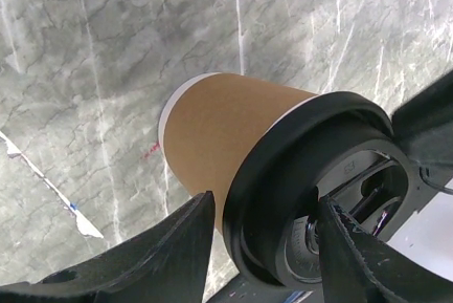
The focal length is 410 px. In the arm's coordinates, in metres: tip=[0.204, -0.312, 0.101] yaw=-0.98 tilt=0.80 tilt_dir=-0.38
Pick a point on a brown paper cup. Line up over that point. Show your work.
Brown paper cup: pixel (220, 113)
Where the gripper would land: (263, 204)
Offset right in the image ≈ 0.008 m (measured parallel to the ground, though from here the point appears left of the landing spot)
Offset up in the image ≈ 0.021 m
Image right, in the arm's axes = (cos(yaw), sin(yaw)) = (cos(-0.98), sin(-0.98)) = (0.557, -0.830)
Image up, in the arm's axes = (-sin(yaw), cos(yaw)) = (0.830, 0.557)
Move = offset right × image right + offset up × image up = 0.008 × (0.557, -0.830) + 0.021 × (0.830, 0.557) = (0.022, 0.005) m
Target = tip + move = (0.204, -0.312) + (0.022, 0.005) = (0.226, -0.307) m
Length of the move = √(0.022² + 0.005²) = 0.023 m
Lined up already (within 0.02 m)? 0.023 ≥ 0.02, so no
